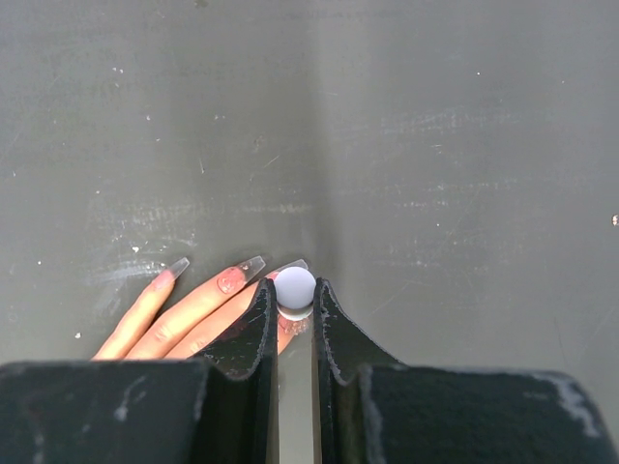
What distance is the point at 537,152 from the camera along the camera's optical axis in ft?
0.512

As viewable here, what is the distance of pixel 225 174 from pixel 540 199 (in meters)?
0.137

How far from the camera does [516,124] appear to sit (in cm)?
15.5

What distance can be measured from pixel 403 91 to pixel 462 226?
6.3cm

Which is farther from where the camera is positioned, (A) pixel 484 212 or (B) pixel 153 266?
(B) pixel 153 266

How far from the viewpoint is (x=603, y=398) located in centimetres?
17.2

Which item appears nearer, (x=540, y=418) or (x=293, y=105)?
(x=540, y=418)

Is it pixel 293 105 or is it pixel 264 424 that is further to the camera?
pixel 293 105

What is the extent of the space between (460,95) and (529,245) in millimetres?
71

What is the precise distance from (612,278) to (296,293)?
0.139 m

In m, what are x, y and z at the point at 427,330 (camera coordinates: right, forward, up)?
(0.055, 0.176, -0.044)

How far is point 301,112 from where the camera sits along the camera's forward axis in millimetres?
165

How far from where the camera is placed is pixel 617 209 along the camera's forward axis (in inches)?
6.16

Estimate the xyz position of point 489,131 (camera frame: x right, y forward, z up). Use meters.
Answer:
(0.075, 0.157, 0.043)

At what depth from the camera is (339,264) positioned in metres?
0.175

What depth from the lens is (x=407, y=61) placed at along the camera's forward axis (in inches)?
6.13

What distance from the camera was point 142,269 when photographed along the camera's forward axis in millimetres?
188
